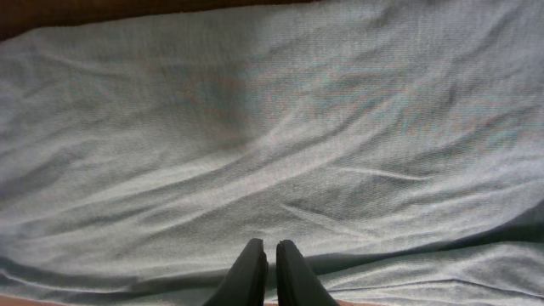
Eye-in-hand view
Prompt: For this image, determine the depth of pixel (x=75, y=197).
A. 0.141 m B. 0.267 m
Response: A

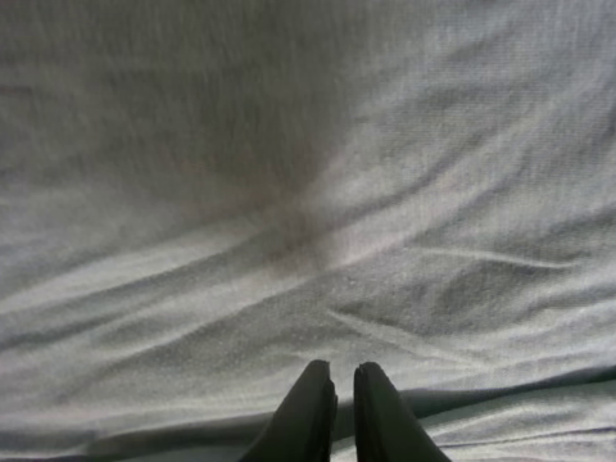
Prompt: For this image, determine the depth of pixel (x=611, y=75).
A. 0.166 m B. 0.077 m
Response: B

